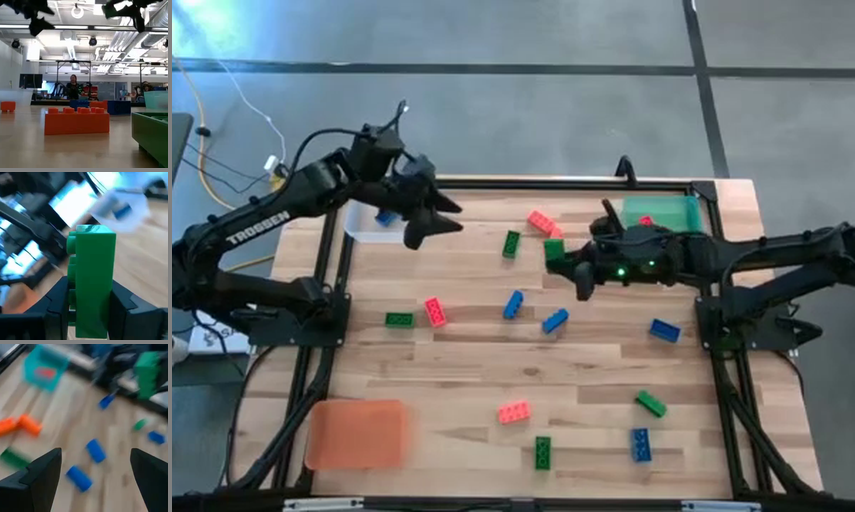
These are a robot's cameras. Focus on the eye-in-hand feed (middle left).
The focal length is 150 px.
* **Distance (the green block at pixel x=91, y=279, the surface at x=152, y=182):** 23 inches
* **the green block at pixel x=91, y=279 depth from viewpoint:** 3 inches
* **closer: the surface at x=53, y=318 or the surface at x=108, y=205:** the surface at x=53, y=318
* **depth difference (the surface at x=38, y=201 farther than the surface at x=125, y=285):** 19 inches
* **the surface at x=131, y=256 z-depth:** 18 inches
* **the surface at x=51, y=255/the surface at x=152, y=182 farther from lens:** the surface at x=51, y=255
